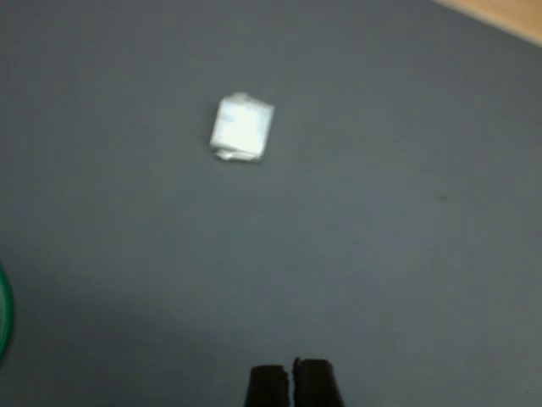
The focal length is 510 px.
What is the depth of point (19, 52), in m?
0.249
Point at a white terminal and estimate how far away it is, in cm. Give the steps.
Pixel: (242, 130)
Endpoints: (214, 121), (267, 134)
Size in pixels = √((267 − 214)² + (134 − 121)²) = 55 px
Actual size ≈ 2.6 cm
Distance = focal length × actual size / size in pixels = 510 × 2.6 / 55 = 24.1 cm
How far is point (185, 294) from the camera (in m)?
0.240
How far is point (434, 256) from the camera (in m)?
0.249
